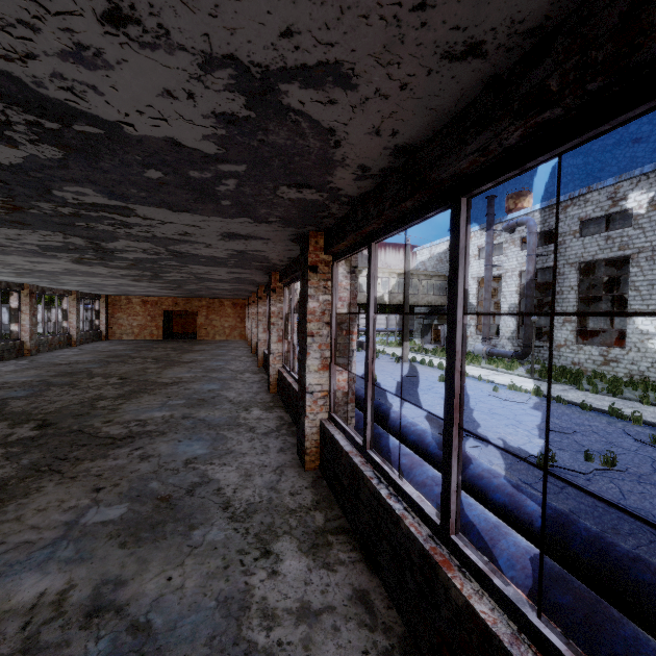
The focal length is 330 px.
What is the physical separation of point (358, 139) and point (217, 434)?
5227 millimetres

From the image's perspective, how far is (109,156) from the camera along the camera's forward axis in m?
2.38

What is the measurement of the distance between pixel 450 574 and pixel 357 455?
1574 millimetres

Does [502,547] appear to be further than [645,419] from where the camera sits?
No

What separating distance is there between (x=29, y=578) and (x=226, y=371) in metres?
9.54

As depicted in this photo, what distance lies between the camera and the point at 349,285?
14.9 feet

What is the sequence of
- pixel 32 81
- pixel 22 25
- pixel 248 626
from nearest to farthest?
pixel 22 25
pixel 32 81
pixel 248 626

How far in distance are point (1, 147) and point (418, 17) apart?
2770 millimetres

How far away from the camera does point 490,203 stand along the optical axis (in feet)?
86.3

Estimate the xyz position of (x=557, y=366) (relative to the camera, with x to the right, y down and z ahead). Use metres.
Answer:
(15.21, 2.53, 22.02)

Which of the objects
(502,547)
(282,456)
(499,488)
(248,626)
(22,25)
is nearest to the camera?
(22,25)

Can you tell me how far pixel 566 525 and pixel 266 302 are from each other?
1132 cm

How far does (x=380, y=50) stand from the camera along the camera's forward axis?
1.37 meters

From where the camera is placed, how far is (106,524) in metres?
3.30

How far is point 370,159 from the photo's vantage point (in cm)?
234

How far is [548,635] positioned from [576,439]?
10004 millimetres

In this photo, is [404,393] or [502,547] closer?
[502,547]

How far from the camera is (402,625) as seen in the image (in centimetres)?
228

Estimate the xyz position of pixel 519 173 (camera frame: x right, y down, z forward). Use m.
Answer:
(0.91, -0.74, 1.59)

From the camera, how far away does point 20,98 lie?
1.74m

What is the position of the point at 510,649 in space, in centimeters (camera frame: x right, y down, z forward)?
(78, 137, 142)

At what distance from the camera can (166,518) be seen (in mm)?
3417

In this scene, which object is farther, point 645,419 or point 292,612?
point 645,419
